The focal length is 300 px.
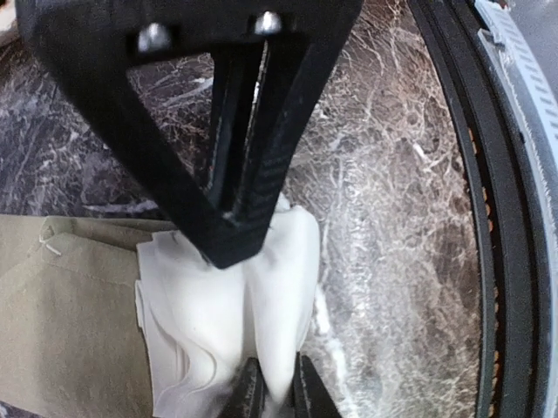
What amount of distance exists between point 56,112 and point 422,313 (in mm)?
208

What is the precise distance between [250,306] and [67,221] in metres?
0.09

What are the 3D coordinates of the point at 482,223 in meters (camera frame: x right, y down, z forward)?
(0.103, 0.006, 0.122)

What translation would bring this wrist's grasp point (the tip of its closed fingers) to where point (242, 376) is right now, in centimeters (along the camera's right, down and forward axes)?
(-1.1, -0.7, -1.6)

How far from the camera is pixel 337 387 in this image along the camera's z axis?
0.10m

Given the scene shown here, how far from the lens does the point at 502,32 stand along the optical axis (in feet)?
0.55

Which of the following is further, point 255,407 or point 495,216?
point 495,216

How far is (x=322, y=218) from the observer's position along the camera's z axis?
119 millimetres

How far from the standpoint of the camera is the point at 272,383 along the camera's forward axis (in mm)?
79

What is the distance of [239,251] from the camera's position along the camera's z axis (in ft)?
0.27

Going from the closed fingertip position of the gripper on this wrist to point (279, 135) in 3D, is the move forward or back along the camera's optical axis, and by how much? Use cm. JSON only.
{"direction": "back", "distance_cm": 2.7}

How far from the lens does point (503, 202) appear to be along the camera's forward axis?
0.12 m

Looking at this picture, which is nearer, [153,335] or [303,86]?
[303,86]

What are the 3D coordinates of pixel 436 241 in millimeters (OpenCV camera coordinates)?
(73, 14, 118)

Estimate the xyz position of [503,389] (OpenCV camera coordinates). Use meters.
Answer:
(0.115, 0.089, 0.098)

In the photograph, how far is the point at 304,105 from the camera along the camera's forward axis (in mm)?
63

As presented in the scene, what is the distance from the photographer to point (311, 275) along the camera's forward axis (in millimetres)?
99

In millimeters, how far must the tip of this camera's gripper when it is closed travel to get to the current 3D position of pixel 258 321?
19

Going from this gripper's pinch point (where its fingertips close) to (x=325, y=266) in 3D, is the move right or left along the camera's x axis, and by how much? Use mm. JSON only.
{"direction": "right", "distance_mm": 19}

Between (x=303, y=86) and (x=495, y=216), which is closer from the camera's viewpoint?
(x=303, y=86)

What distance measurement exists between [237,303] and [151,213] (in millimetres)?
52

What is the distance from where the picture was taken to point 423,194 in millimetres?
124

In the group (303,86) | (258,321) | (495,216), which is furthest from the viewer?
(495,216)

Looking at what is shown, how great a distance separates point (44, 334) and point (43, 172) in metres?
0.08

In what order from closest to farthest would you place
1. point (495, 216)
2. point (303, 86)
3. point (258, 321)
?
point (303, 86) < point (258, 321) < point (495, 216)

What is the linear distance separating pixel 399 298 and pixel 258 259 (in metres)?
0.06

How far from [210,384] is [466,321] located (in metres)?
0.11
